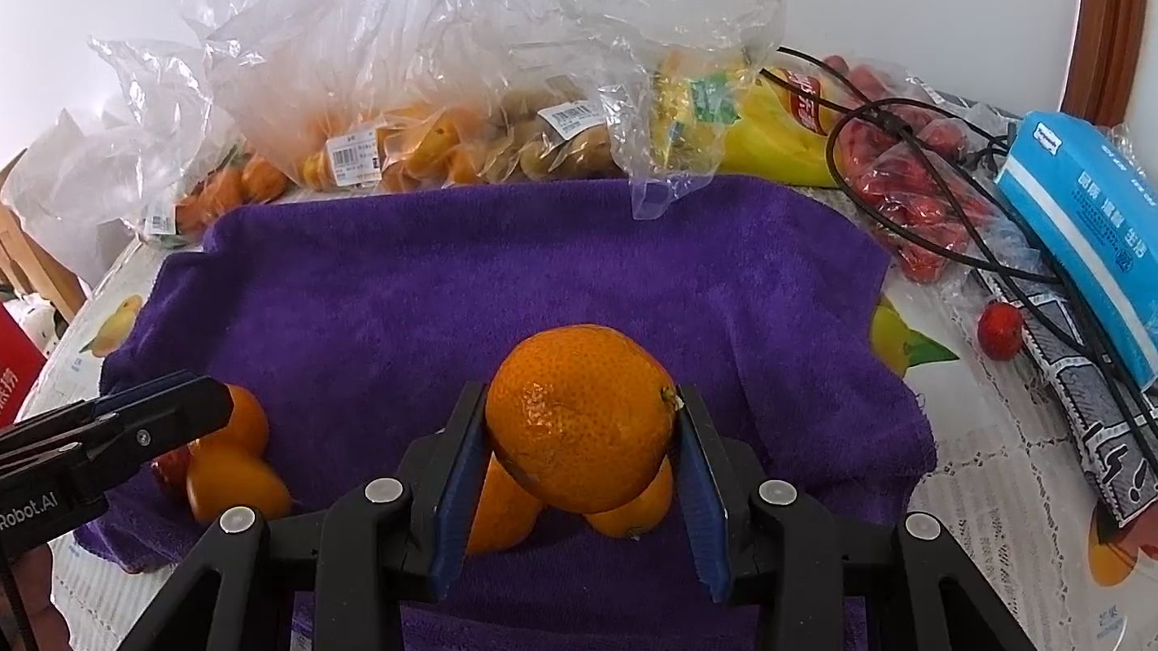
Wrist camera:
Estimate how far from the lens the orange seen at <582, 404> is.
95 millimeters
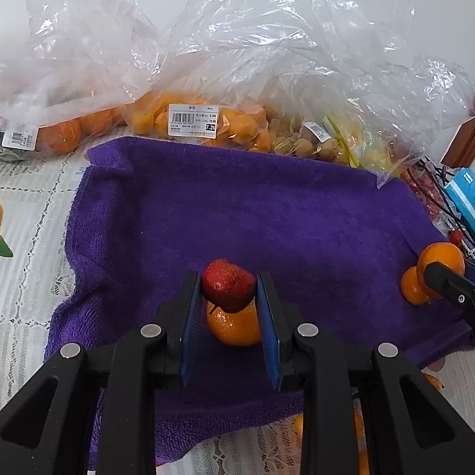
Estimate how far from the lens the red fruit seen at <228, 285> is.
109 millimeters
